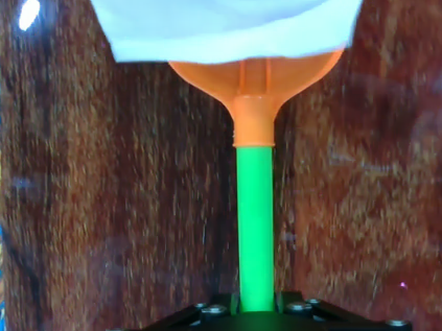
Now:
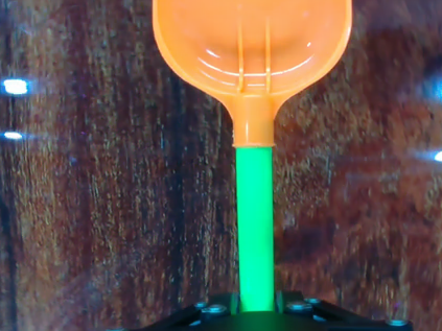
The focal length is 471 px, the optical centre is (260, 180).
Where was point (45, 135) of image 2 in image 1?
[82, 215]
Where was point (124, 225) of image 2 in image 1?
[157, 311]
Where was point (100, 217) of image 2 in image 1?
[133, 301]
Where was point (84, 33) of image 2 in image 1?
[131, 118]
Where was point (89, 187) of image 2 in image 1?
[124, 271]
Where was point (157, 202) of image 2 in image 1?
[193, 294]
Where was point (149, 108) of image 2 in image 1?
[195, 202]
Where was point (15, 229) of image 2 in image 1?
[44, 300]
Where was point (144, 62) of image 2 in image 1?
[194, 155]
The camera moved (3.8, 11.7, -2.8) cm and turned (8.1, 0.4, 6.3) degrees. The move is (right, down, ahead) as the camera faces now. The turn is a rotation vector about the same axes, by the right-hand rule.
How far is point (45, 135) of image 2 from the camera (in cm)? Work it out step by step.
In image 1: (82, 215)
Lens distortion: small
Corrected for the turn = (82, 215) rotated by (-8.1, -0.4, -6.3) degrees = (83, 303)
Parallax in y = 303 − 135 = 168 px
Pixels from centre = 303 − 180 = 123 px
Depth = (focal length × move down − pixels from centre × move ahead) / parallax = (471 × 11.7 − 123 × (-2.8)) / 168 = (5510.7 − (-344.4)) / 168 = 5855.1 / 168 = 34.9 cm
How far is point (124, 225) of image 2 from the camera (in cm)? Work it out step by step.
In image 1: (157, 311)
Lens distortion: small
Corrected for the turn = (157, 311) rotated by (-8.1, -0.4, -6.3) degrees = (168, 398)
Parallax in y = 398 − 225 = 173 px
Pixels from centre = 398 − 180 = 218 px
Depth = (focal length × move down − pixels from centre × move ahead) / parallax = (471 × 11.7 − 218 × (-2.8)) / 173 = (5510.7 − (-610.4)) / 173 = 6121.1 / 173 = 35.4 cm
